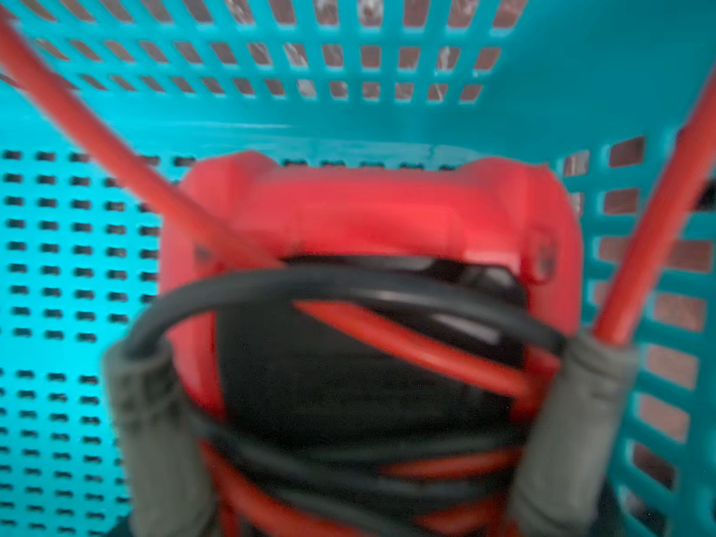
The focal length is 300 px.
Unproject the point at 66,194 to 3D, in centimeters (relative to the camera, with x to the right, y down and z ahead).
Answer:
(-13.5, -3.2, 13.8)

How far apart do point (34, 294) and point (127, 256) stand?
5.2 centimetres

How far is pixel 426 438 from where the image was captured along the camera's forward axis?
6.9 cm

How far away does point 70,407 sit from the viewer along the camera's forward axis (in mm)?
151

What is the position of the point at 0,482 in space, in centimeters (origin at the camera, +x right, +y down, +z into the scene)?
(-18.5, 10.3, 15.5)

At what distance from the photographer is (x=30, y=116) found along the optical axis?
13.3 cm

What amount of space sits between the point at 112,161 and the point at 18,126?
0.15 metres

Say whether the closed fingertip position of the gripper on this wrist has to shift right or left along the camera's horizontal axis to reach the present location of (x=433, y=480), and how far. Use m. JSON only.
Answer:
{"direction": "right", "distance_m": 0.016}

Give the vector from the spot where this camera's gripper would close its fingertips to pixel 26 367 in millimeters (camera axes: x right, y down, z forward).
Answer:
(-165, -3, 53)

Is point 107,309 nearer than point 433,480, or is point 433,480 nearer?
point 433,480

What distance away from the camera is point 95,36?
3.75 inches

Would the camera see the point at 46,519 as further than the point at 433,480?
Yes

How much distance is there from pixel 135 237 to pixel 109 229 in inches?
0.58

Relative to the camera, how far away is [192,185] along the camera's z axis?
64 millimetres

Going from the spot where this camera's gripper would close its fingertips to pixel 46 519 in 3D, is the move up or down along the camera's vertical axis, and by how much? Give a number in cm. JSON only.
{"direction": "down", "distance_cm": 7.2}

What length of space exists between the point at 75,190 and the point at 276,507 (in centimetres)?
15.8

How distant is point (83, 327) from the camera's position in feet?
0.48

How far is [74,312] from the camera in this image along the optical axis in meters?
0.14

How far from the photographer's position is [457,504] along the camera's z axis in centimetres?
6.4

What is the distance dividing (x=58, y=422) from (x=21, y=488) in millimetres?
40

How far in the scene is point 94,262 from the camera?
142mm

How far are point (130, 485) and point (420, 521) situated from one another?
57mm

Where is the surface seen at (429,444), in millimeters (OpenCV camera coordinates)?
(15, 36, 66)

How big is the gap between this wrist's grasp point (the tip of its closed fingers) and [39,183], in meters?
0.18
